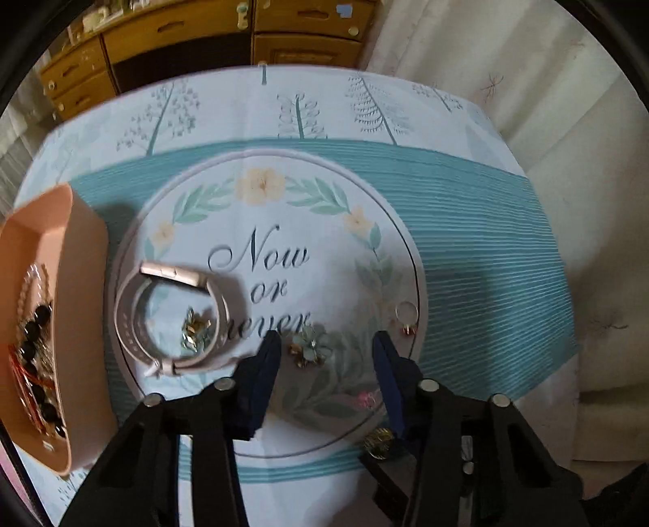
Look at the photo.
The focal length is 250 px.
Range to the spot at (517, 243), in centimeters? Approx. 18.4 centimeters.
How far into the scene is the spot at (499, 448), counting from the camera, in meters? Approx. 0.044 meters.
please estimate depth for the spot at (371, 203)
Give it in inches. Approx. 6.4 inches.
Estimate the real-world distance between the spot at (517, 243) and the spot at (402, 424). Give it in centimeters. Approx. 21.3 centimeters.
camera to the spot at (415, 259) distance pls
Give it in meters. Approx. 0.157 meters.
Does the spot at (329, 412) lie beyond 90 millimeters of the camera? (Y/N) Y.
